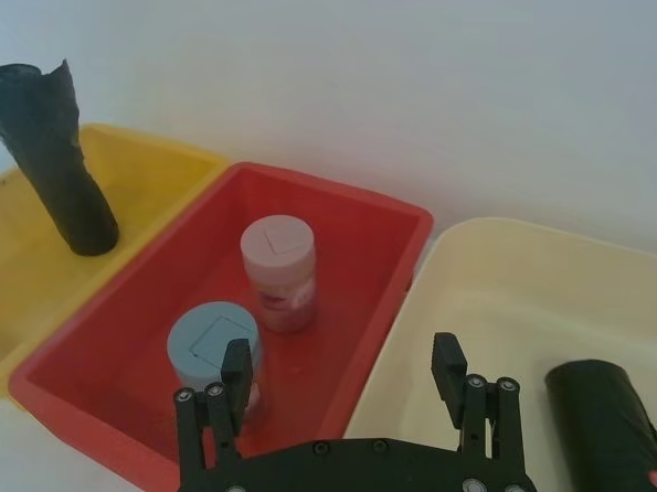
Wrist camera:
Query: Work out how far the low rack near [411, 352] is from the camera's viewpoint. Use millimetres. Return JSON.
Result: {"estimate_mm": null}
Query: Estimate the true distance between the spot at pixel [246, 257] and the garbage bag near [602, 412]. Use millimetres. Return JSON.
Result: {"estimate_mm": 247}
